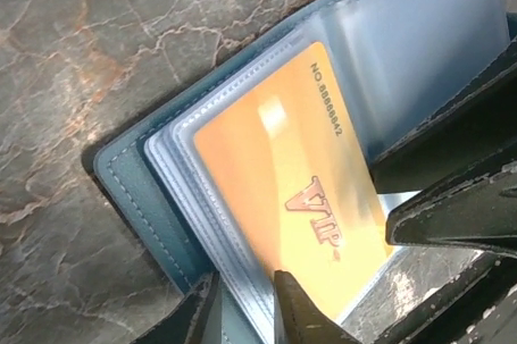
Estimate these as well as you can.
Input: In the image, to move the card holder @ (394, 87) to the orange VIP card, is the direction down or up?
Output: down
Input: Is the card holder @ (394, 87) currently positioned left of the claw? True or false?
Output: false
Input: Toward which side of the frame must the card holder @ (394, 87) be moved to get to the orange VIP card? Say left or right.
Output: left
